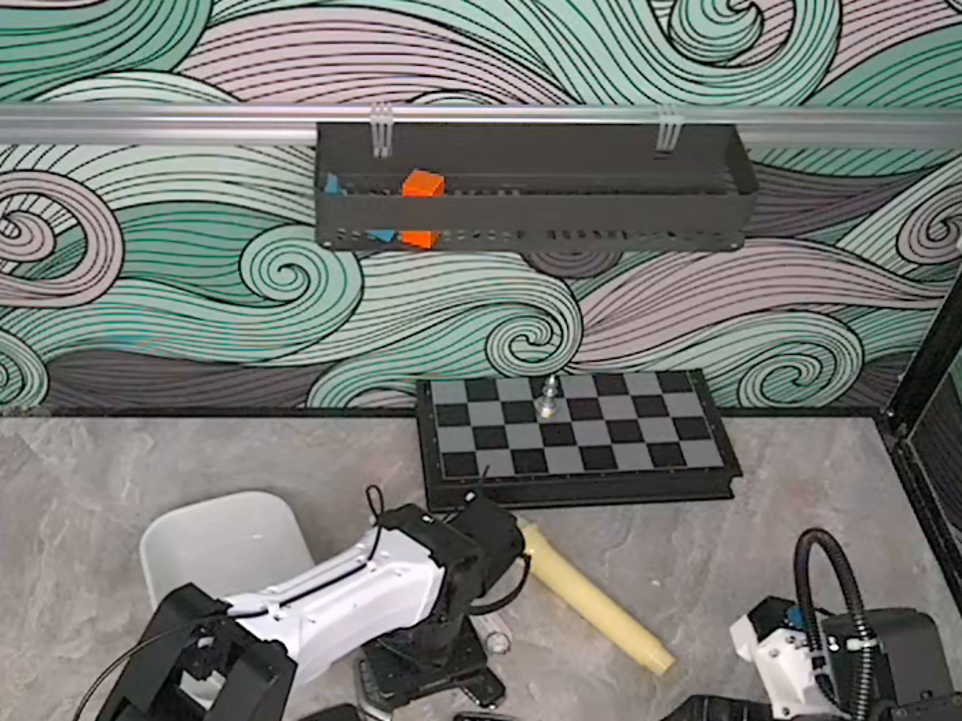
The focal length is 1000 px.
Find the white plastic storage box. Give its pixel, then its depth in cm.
(249, 540), 108.0 cm
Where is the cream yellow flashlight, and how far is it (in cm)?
(545, 557), 105.7 cm
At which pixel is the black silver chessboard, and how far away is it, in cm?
(515, 439), 116.5 cm
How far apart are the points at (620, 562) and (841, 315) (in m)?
0.408
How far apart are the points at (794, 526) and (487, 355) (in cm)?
40.8
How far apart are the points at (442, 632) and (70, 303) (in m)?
0.631
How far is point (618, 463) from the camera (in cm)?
113.7
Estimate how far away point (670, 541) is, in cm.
111.8
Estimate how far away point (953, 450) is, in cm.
118.4
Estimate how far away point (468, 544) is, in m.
0.758
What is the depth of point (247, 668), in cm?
56.3
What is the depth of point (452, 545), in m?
0.756
